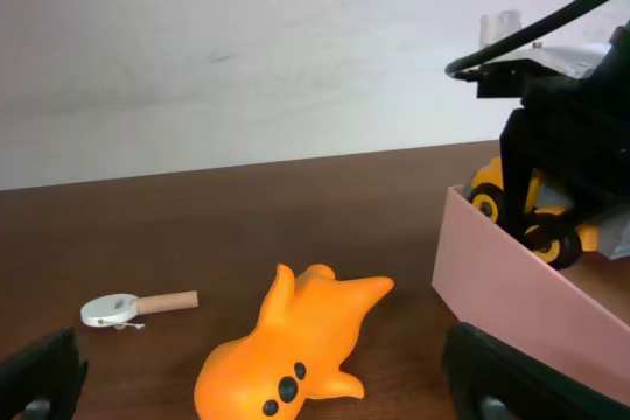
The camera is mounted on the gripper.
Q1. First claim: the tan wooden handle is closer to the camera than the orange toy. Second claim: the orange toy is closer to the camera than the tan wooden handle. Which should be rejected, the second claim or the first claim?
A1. the first claim

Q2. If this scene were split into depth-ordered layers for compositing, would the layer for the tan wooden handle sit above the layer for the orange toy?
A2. no

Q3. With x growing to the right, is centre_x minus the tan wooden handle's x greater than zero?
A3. yes

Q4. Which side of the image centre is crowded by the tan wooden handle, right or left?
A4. left

